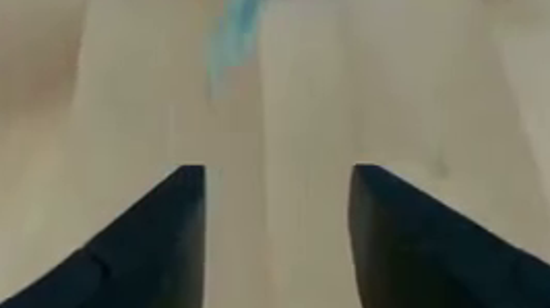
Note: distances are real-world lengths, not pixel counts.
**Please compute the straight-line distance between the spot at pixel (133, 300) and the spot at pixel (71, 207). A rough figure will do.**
I'd say 24cm.

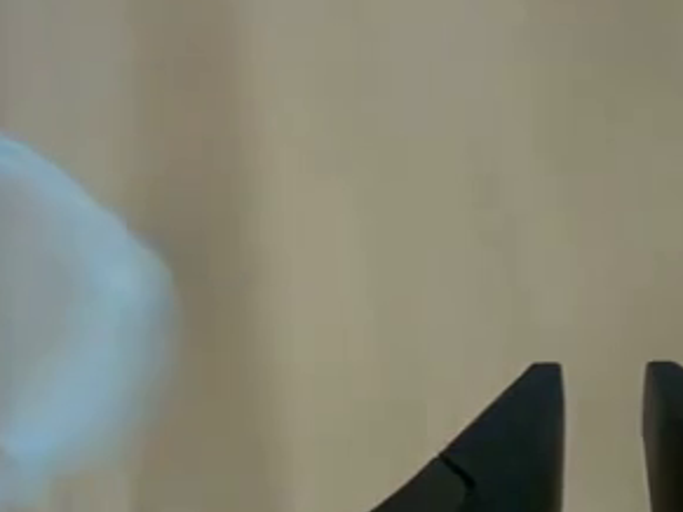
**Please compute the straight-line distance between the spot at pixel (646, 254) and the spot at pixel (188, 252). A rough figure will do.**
I'd say 15cm.

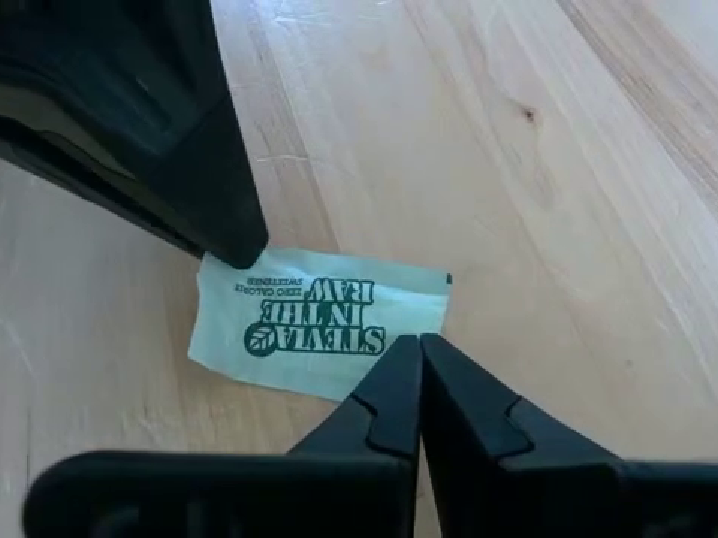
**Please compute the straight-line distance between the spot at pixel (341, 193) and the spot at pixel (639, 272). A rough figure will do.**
I'd say 8cm.

